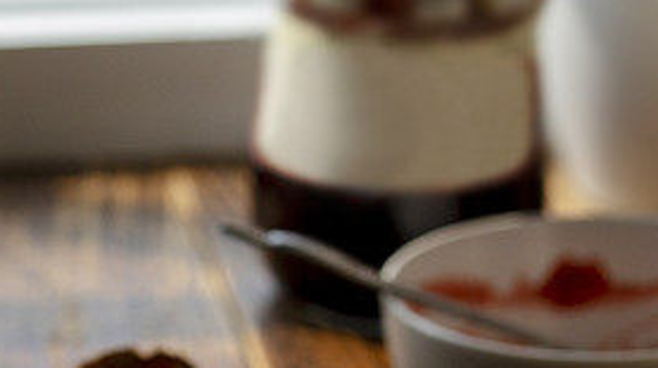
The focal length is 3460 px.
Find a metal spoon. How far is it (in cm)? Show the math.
Position in the image: (383, 283)
Opposite edges: (217, 221), (573, 350)
Apparent span = √((573 - 217)² + (350 - 221)²) = 379 px
Physical span ≈ 8.2 cm
Distance from the camera = focal length × physical span / apparent span = 3460 × 8.2 / 379 = 74.9 cm
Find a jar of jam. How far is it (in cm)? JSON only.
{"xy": [397, 70], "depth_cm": 79.3}
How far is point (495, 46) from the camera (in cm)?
79.7
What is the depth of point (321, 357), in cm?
78.7
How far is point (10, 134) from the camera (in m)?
0.914
